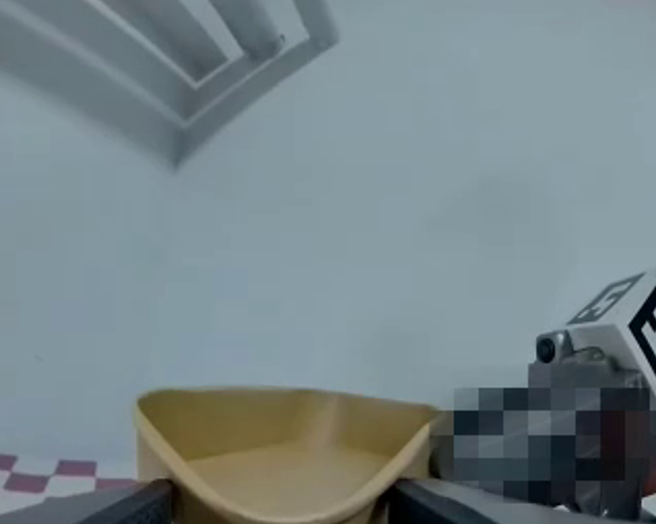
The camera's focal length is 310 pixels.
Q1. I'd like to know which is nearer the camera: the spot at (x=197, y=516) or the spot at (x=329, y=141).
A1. spot at (x=197, y=516)

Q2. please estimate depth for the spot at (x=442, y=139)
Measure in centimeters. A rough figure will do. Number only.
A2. 80

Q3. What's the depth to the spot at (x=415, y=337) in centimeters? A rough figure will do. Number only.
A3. 72

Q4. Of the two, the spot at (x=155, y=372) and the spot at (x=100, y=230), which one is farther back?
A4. spot at (x=155, y=372)

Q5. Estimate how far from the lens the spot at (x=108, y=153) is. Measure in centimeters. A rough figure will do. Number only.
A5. 76

